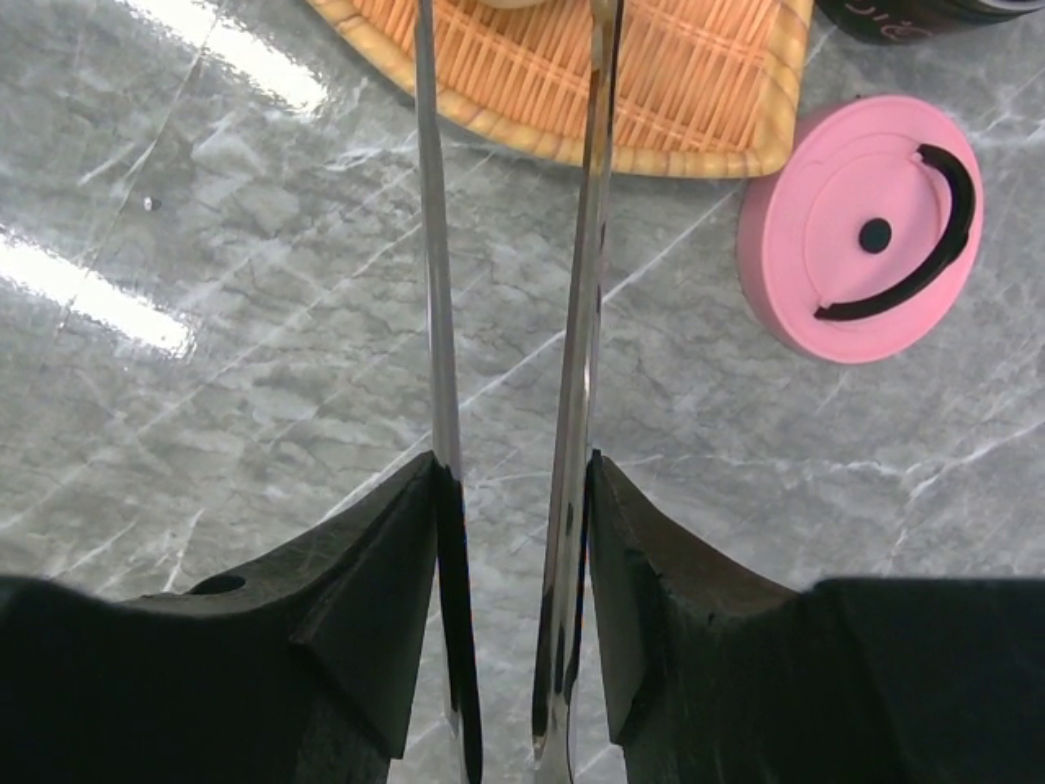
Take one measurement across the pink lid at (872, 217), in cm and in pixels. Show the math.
True span ≈ 12.4 cm
Opposite edges: (777, 337), (950, 120)
Apparent span = √((950 - 777)² + (337 - 120)²) = 278 px
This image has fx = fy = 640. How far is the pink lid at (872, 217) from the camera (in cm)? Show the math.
Distance = focal length × true span / apparent span = 640 × 12.4 / 278 = 28.5 cm
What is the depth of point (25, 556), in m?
0.260
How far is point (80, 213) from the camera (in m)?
0.233
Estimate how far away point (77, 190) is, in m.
0.230
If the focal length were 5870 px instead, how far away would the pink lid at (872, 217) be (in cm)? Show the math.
Distance = focal length × true span / apparent span = 5870 × 12.4 / 278 = 261.8 cm
